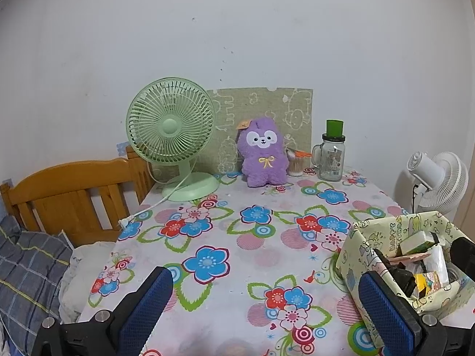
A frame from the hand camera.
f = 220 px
[request] With one ping from a sonar on the camera, would it pick up the echo off the green fan near (171, 115) before the one off the purple plush toy near (260, 141)?
[reply] yes
[request] Looking at the front of a transparency of this image, is the green fan near (171, 115) on the right or left of the purple plush toy near (260, 141)?
[reply] left
[request] If the green fan near (171, 115) were slid straight toward the purple plush toy near (260, 141), would it move left or right across the image?
[reply] right
[request] Would a camera move just long enough to touch the purple plush toy near (260, 141) be too short to touch the green fan near (171, 115)?
[reply] no
